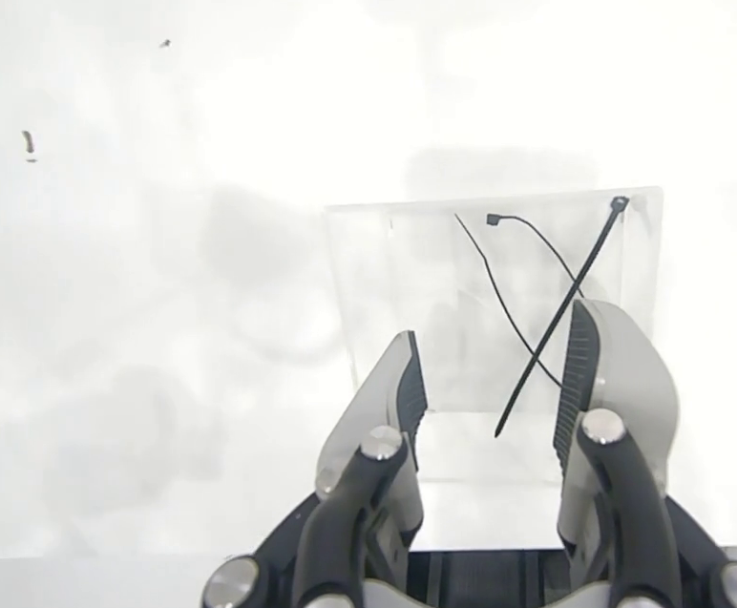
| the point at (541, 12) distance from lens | 130 millimetres |
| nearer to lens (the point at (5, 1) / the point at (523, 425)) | the point at (523, 425) |
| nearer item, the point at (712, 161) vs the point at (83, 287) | the point at (712, 161) |
